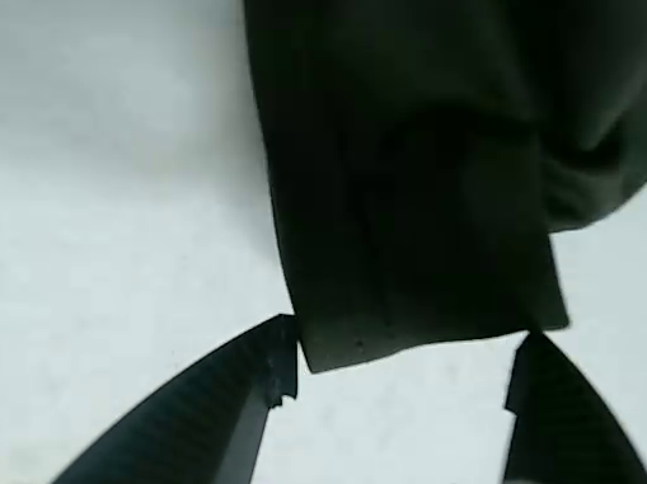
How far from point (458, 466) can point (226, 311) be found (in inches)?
5.08

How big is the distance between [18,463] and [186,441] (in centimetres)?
10.3

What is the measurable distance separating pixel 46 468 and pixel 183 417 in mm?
98

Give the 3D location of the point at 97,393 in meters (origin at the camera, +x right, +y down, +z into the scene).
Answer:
(-0.064, 0.043, 0.163)

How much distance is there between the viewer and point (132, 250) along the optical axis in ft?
0.486

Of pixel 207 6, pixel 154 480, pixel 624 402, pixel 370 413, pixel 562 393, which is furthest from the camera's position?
pixel 624 402

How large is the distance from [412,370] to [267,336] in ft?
0.299

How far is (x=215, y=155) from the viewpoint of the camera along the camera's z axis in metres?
0.144

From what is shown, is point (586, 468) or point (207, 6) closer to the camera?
point (586, 468)

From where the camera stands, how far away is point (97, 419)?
167 millimetres

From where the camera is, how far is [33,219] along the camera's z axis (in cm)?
13.6

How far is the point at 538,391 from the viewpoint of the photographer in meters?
0.104

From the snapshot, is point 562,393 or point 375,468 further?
point 375,468

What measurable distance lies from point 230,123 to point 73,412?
9.4 cm

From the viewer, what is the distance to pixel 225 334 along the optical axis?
16.9 centimetres

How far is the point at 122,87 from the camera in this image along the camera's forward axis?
13.0 centimetres

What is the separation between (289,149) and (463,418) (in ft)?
0.456

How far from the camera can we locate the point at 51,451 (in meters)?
0.166

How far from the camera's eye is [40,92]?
125 mm

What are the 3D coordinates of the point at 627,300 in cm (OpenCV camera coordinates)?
(11.5, 2.2, 22.3)

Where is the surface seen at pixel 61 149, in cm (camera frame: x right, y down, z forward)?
(-6.0, -2.1, 13.1)

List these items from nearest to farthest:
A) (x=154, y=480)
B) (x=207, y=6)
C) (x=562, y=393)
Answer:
(x=154, y=480), (x=562, y=393), (x=207, y=6)

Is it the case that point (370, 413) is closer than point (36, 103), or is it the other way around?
point (36, 103)
